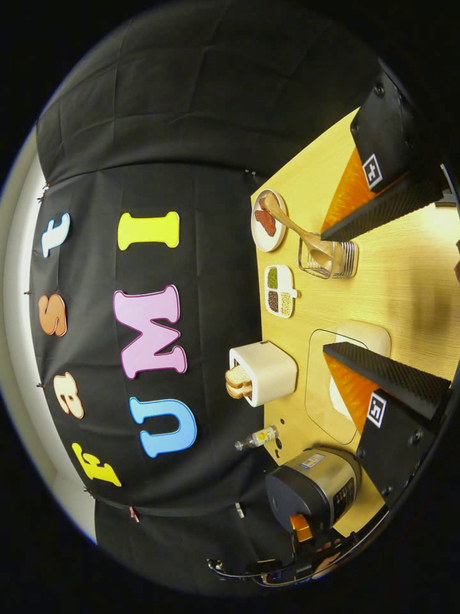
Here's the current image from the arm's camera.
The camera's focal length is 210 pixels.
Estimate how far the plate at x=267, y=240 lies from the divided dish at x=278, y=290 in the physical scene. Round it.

18 centimeters

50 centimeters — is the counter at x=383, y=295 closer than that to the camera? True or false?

true

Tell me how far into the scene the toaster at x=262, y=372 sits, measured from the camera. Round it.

54 centimeters

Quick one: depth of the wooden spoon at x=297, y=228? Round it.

36 centimeters

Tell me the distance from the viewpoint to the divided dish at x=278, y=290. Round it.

61 centimeters

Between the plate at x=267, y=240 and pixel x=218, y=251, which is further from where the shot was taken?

pixel x=218, y=251

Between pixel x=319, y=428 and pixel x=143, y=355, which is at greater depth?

pixel x=143, y=355

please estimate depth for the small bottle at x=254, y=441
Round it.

67 centimeters

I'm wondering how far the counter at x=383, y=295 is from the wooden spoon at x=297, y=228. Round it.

23 centimeters

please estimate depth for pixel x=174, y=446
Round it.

76 centimeters

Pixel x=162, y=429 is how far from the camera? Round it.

75 centimeters

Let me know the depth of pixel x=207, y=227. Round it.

83 centimeters

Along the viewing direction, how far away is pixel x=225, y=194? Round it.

85 centimeters

